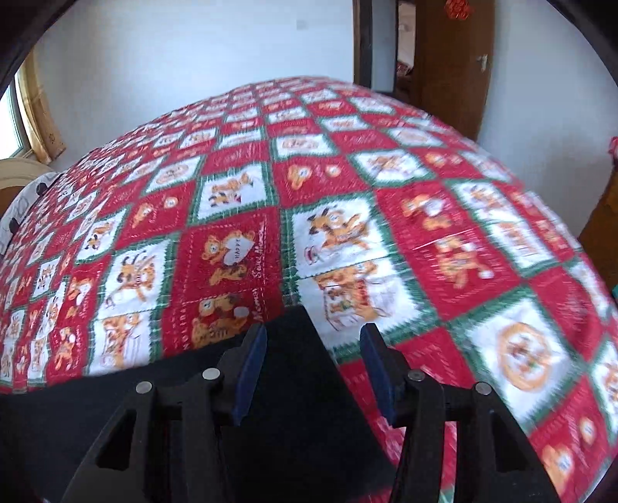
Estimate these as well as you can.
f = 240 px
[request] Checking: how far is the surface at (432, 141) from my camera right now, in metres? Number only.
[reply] 0.331
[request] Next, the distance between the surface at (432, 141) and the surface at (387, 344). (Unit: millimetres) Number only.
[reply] 363
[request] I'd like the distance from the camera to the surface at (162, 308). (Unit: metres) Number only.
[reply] 0.164
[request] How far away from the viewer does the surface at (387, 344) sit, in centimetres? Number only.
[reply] 14.0
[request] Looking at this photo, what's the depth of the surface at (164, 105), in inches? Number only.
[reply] 51.9
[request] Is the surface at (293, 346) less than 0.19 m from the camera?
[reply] Yes.
